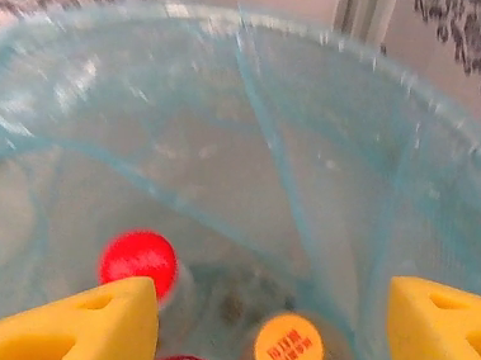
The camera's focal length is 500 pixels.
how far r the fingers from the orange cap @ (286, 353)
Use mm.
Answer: roughly 130 mm
